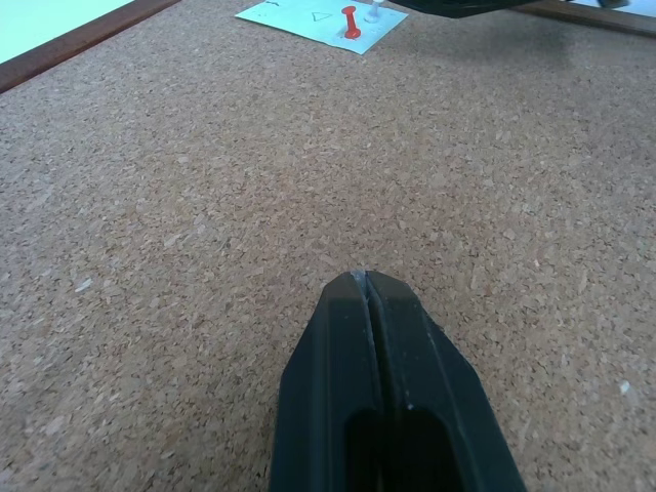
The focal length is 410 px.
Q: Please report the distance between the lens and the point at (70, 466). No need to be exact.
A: The camera is 0.08 metres from the point at (70, 466).
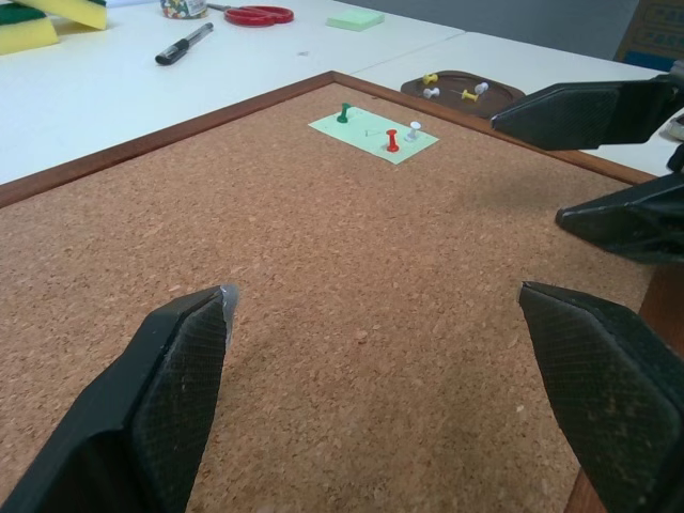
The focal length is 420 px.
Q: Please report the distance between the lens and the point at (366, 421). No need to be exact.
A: The camera is 0.13 metres from the point at (366, 421).
